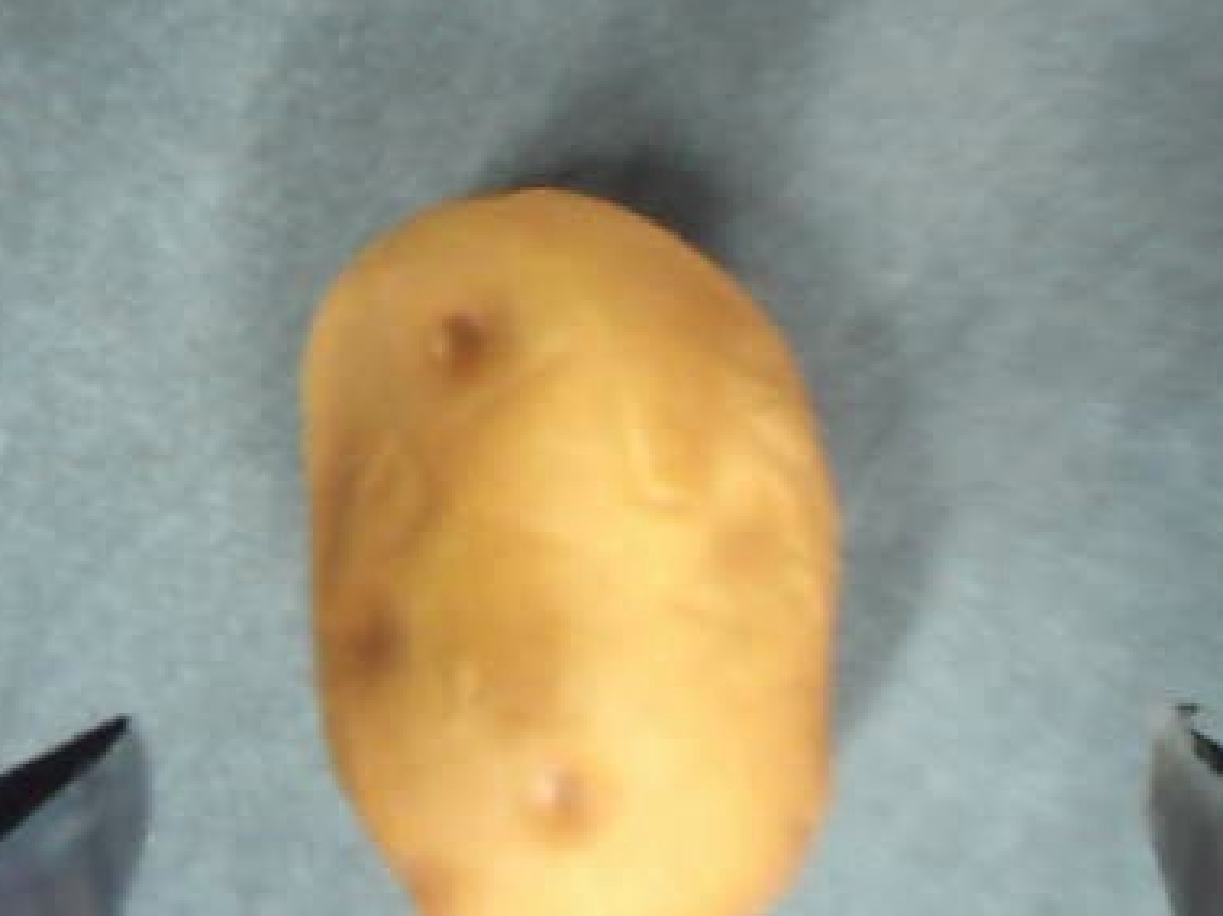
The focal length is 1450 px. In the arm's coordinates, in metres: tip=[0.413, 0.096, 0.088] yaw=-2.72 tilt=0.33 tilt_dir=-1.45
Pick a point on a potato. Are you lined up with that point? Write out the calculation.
Potato: at (572, 498)
Spot straight below the gripper: (662, 733)
Gap right in the image ~ -0.009 m
Gap up in the image ~ 0.024 m
Image right, in the arm's axes = (cos(yaw), sin(yaw)) = (cos(-2.72), sin(-2.72)) = (-0.912, -0.409)
Image up, in the arm's axes = (-sin(yaw), cos(yaw)) = (0.409, -0.912)
Move = gap right * image right + gap up * image up = -0.009 * (-0.912, -0.409) + 0.024 * (0.409, -0.912) = (0.018, -0.018) m
Goal = tip + move = (0.413, 0.096) + (0.018, -0.018) = (0.431, 0.078) m
Distance to move = sqrt(0.018**2 + (-0.018)**2) = 0.025 m
Lined up (within 0.02 m)? 0.025 >= 0.02, so no
